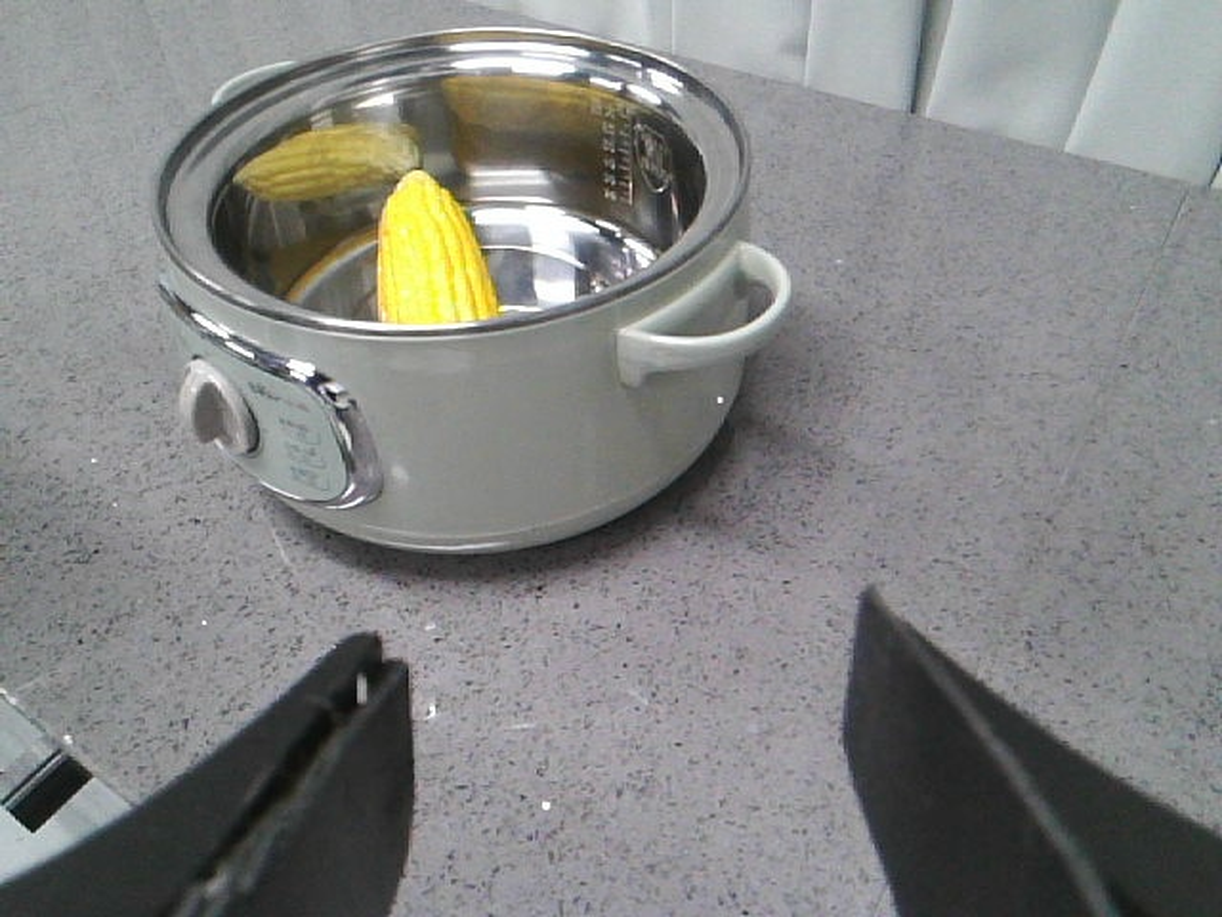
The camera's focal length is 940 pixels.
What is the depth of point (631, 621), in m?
0.382
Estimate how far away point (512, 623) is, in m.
0.384
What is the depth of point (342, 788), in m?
0.093
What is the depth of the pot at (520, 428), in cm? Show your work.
True size ~ 22.1 cm
Opposite edges: (175, 339), (753, 245)
Size in the image = sqrt((753 - 175)**2 + (339 - 245)**2) = 586 px
Depth = focal length * true size / size in the image = 940 * 22.1 / 586 = 35.5 cm
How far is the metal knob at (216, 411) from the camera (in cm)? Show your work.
True size ~ 3.6 cm
Opposite edges: (185, 370), (246, 451)
Size in the image = sqrt((246 - 185)**2 + (451 - 370)**2) = 101 px
Depth = focal length * true size / size in the image = 940 * 3.6 / 101 = 33.5 cm
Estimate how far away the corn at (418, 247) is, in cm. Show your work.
True size ~ 4.4 cm
Opposite edges: (379, 247), (478, 247)
Size in the image = 478 - 379 = 99 px
Depth = focal length * true size / size in the image = 940 * 4.4 / 99 = 41.8 cm
